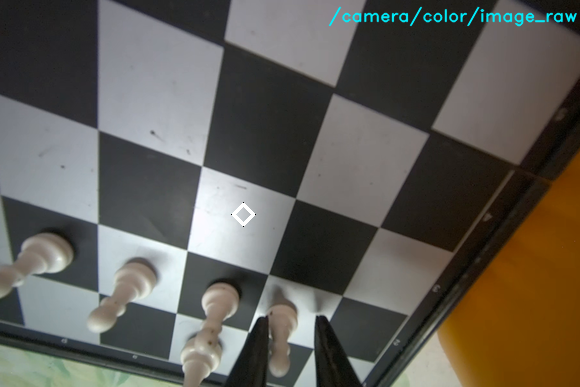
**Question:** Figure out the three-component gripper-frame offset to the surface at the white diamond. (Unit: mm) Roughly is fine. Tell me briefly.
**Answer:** It's 18 mm left, 46 mm up and 12 mm forward.

